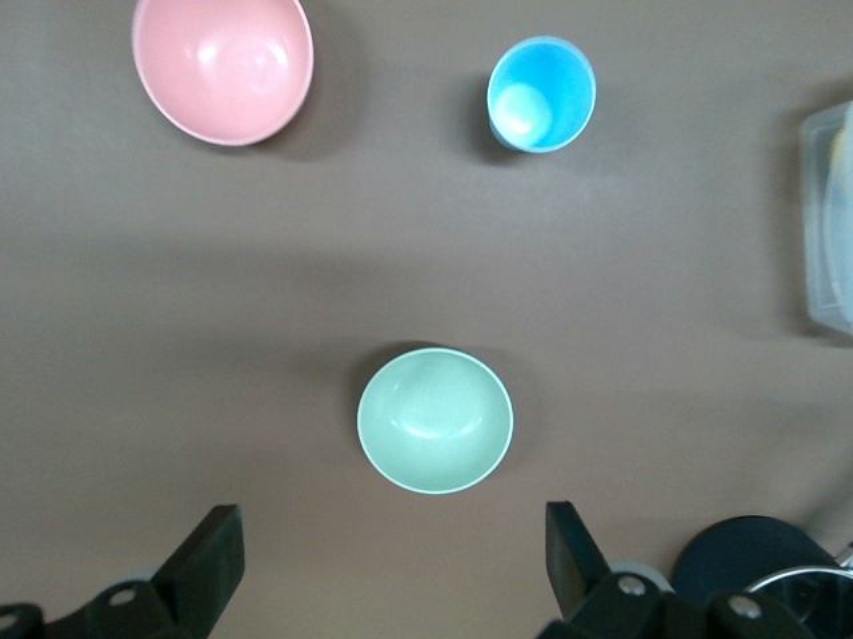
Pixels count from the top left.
The blue bowl at (x=540, y=96) lies to the gripper's right.
The blue bowl at (x=540, y=96) lies ahead of the gripper tips, along the gripper axis, by 29.6 centimetres.
